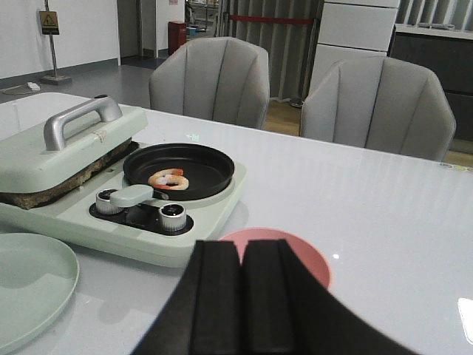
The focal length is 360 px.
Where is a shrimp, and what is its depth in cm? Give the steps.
Location: (170, 179)
Opposite edges: (148, 179), (187, 179)
Span in pixels = 187 - 148 = 39 px
Actual span ≈ 5.5 cm
Distance = focal length × actual span / span in pixels = 360 × 5.5 / 39 = 50.8 cm
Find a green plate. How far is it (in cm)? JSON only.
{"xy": [38, 265], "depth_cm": 43.2}
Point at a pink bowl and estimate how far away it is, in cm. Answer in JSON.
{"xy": [312, 259], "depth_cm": 43.7}
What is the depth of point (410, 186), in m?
0.715
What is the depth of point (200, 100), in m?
1.444
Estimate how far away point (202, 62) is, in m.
1.416
